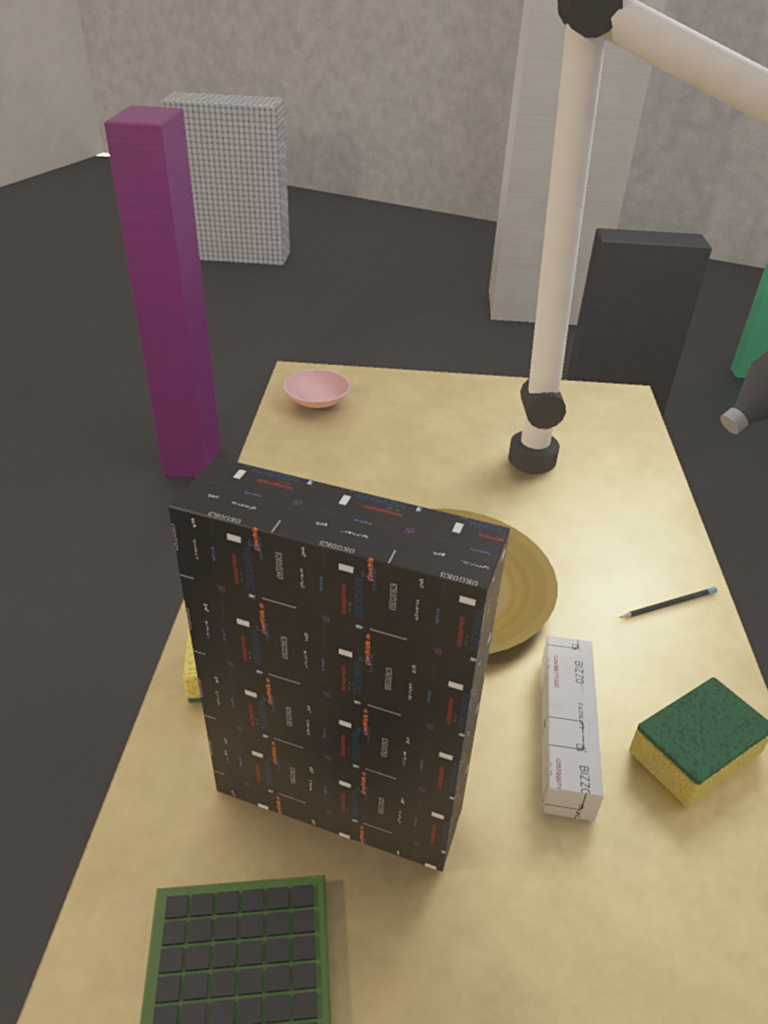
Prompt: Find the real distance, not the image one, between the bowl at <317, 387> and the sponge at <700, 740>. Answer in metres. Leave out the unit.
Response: 0.78

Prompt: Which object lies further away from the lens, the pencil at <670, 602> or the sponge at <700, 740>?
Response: pencil

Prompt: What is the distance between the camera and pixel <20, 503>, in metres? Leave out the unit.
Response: 2.19

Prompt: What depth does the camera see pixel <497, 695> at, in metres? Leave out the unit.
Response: 0.78

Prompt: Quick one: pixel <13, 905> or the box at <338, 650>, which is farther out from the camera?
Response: pixel <13, 905>

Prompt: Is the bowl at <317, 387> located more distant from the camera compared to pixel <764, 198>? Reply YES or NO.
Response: NO.

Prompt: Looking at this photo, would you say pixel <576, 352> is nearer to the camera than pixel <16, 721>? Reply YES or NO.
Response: NO.

